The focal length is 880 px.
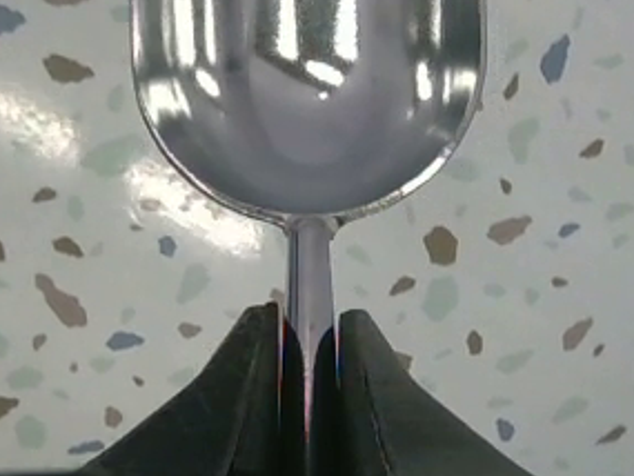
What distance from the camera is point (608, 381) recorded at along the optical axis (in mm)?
467

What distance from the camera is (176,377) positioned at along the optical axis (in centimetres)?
40.8

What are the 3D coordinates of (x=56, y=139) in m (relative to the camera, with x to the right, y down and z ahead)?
(-0.106, -0.040, 0.356)

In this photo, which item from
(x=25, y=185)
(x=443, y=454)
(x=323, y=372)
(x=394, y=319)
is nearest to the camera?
(x=443, y=454)

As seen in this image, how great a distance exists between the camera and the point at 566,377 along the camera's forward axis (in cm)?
45.9

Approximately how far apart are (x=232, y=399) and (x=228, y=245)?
293 mm

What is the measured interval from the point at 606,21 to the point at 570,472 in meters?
0.246

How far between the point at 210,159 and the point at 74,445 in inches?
12.10

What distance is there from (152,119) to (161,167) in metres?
0.232

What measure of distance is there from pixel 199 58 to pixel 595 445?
16.14 inches

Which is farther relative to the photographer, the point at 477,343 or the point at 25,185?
the point at 477,343

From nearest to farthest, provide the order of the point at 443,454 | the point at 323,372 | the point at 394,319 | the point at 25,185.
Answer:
the point at 443,454
the point at 323,372
the point at 25,185
the point at 394,319

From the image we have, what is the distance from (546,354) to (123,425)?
21.4cm

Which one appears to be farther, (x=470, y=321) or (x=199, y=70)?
(x=470, y=321)

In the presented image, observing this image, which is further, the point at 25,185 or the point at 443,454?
the point at 25,185

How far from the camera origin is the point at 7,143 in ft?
1.156

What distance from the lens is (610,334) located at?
456 mm

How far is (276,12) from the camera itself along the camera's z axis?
0.134 meters

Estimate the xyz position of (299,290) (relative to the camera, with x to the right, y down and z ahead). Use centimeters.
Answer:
(-0.3, 0.8, 13.2)

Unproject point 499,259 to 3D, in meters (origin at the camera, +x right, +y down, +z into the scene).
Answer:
(0.088, 0.010, 0.424)

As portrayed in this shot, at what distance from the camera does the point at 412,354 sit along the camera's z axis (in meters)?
0.433

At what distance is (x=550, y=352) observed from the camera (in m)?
0.451

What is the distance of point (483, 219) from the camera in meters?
0.414
